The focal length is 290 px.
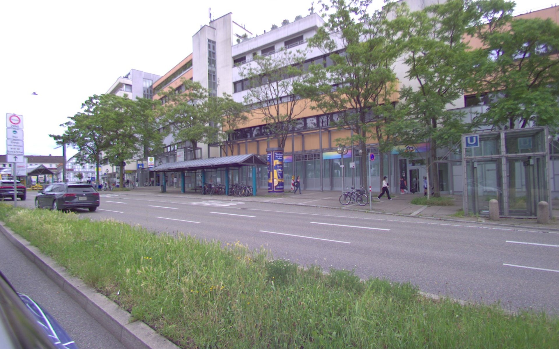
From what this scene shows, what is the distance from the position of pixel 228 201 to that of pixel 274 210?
23.9 feet

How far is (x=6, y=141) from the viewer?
1180 centimetres

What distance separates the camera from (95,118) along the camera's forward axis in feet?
123

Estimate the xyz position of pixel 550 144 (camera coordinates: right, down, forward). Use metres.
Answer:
(10.31, -1.07, 10.88)

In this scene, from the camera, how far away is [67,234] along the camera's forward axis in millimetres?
6100

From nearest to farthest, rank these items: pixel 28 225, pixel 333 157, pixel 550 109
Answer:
1. pixel 28 225
2. pixel 550 109
3. pixel 333 157

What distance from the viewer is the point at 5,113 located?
1187 cm

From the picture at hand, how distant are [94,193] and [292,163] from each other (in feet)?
68.0

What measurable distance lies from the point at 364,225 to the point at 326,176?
21.6m

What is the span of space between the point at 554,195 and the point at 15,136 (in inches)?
842

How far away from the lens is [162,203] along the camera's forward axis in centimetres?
2232

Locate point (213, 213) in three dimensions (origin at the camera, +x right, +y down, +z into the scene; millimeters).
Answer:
(-3212, 1999, 15094)

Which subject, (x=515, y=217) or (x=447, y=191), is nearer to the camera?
(x=515, y=217)

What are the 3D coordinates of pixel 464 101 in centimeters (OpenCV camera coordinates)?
(1761, -647, 2699)

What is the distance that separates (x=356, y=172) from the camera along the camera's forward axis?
98.9ft

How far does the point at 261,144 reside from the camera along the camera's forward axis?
3730cm

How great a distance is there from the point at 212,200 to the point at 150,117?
16885mm

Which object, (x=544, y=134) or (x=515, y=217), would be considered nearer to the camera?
(x=515, y=217)

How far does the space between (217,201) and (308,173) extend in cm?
1333

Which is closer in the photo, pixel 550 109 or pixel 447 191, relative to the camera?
pixel 550 109

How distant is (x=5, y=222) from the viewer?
8.73 meters

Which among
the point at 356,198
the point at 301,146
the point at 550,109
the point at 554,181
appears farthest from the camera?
the point at 301,146

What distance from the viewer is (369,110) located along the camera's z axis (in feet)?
63.8
